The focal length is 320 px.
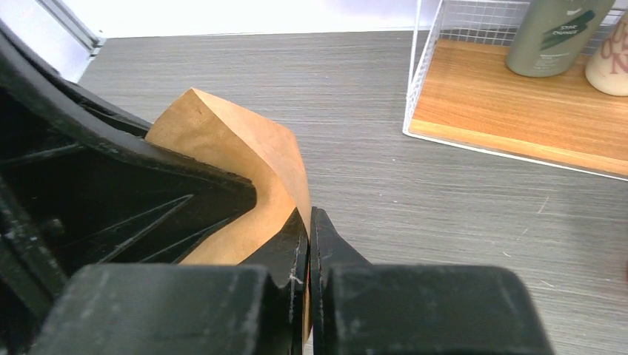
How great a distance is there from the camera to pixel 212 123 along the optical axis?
125 mm

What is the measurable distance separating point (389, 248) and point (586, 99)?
0.338 metres

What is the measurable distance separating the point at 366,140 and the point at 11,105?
0.437m

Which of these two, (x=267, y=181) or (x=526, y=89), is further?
(x=526, y=89)

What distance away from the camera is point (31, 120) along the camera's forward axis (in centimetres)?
7.7

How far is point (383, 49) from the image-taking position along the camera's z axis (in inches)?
21.97

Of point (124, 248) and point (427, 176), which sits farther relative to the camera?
point (427, 176)

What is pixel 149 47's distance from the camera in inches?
27.22

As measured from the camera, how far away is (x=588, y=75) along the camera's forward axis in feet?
1.430

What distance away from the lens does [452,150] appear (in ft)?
1.470

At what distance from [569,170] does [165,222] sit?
47.6 centimetres

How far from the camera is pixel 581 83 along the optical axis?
1.448 ft

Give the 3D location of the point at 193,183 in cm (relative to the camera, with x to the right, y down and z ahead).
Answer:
(-4.7, 0.2, 12.2)

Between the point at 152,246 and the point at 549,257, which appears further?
the point at 549,257

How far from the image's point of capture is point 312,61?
0.578 meters

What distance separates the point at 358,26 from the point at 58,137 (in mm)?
596

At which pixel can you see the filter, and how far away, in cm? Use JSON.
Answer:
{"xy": [237, 140], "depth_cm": 12.8}

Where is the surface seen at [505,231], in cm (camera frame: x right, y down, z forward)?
(23.1, 6.5, 38.8)
